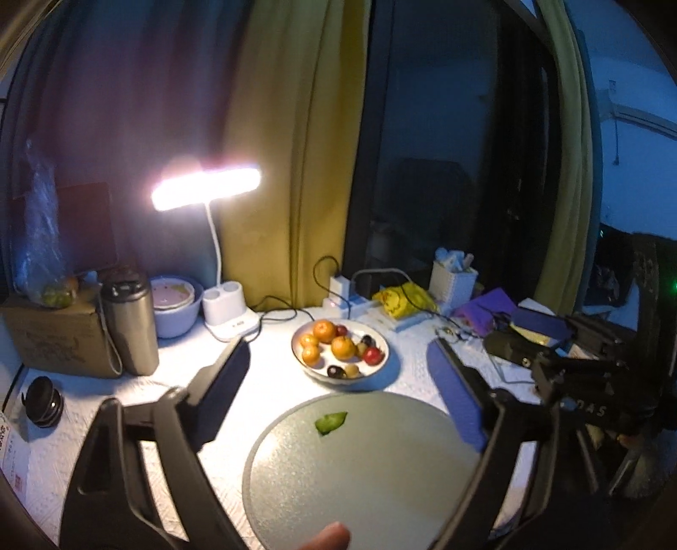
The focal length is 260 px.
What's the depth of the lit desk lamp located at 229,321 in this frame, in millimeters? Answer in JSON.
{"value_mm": 499}
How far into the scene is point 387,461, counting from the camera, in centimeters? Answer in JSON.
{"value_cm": 26.6}
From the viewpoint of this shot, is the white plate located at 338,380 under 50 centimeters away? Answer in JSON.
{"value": true}
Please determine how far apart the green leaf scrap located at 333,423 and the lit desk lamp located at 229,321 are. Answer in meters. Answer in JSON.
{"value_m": 0.301}
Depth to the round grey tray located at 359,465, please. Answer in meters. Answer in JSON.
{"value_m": 0.259}
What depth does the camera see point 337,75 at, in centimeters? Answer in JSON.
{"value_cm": 39.0}
